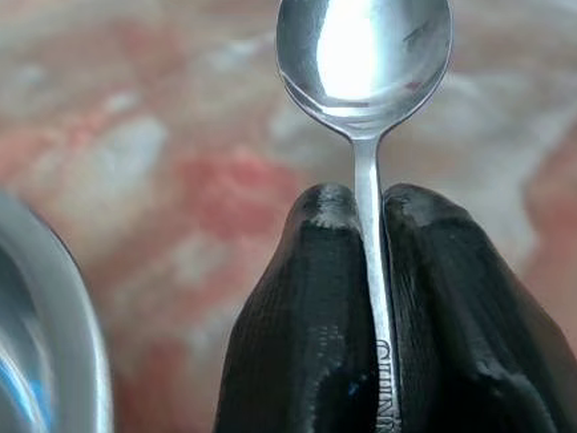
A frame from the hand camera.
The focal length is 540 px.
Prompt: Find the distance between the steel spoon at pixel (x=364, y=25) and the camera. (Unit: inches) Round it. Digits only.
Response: 5

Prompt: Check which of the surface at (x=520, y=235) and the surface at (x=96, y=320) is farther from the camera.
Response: surface at (x=520, y=235)

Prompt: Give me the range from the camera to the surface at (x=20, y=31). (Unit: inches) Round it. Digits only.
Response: 11

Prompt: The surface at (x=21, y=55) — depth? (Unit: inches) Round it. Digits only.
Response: 10

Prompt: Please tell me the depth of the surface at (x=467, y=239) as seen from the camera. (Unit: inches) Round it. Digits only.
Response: 3

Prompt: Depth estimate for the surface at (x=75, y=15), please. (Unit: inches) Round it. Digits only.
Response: 11

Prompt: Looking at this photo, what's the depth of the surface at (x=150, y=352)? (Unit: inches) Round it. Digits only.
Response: 5

